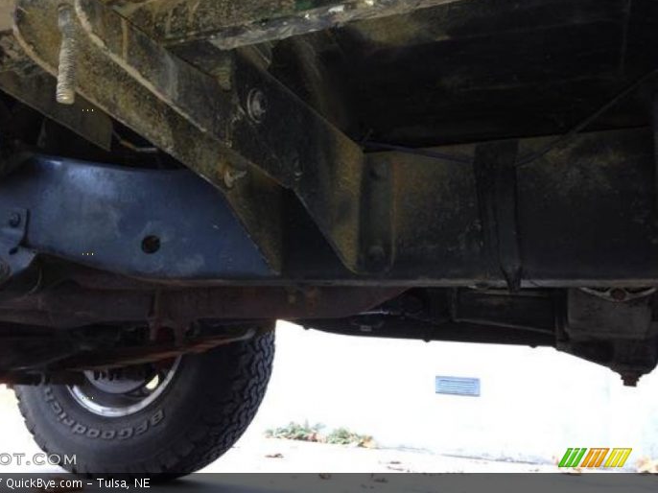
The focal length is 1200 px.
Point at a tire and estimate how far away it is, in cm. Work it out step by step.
Location: (162, 422)
Endpoints: (39, 445), (266, 387)
Apparent span = √((266 - 39)² + (445 - 387)²) = 234 px
True span ≈ 67.5 cm
Depth = focal length × true span / apparent span = 1200 × 67.5 / 234 = 346.2 cm
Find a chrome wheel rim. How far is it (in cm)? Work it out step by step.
Location: (122, 391)
Endpoints: (76, 401), (172, 380)
Apparent span = √((172 - 76)² + (401 - 380)²) = 98 px
True span ≈ 29.3 cm
Depth = focal length × true span / apparent span = 1200 × 29.3 / 98 = 358.8 cm
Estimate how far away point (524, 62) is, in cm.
227.5
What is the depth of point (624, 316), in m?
2.776
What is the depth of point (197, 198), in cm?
246.2
